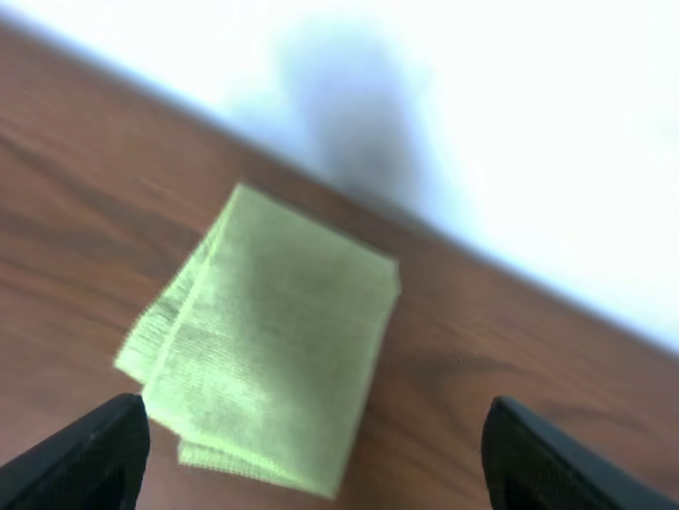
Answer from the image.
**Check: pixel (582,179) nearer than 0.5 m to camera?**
Yes.

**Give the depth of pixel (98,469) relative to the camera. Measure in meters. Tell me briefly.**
From where the picture was taken, pixel (98,469) is about 0.073 m away.

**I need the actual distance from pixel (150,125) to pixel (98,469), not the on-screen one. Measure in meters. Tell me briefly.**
Going straight from pixel (150,125) to pixel (98,469) covers 0.310 m.

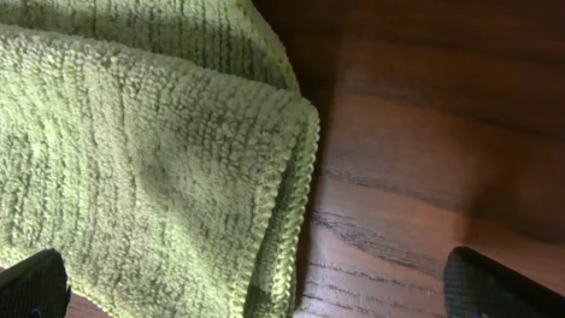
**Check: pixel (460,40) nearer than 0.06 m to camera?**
No.

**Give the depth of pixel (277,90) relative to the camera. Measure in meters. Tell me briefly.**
From where the picture was taken, pixel (277,90) is about 0.094 m away.

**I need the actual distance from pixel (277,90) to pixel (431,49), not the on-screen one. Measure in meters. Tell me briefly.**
Going straight from pixel (277,90) to pixel (431,49) covers 0.039 m.

